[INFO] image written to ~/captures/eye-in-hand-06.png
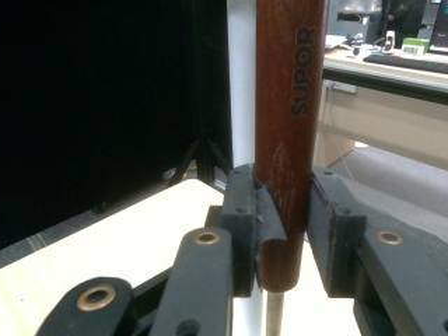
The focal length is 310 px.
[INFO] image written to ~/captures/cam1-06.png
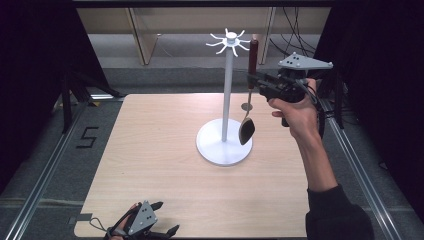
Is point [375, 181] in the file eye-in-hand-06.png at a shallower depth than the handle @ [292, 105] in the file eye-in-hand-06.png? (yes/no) no
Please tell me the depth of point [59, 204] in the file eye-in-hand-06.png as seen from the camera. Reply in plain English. About 1.35m from the camera.
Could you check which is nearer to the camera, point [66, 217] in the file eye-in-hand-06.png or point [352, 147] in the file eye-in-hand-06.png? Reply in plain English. Point [66, 217] in the file eye-in-hand-06.png, I think.
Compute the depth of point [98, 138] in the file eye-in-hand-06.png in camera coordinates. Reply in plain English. Close to 1.32m.
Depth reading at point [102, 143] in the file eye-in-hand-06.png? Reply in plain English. 1.35m, roughly.
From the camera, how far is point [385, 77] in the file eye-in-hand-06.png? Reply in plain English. Roughly 0.92m.
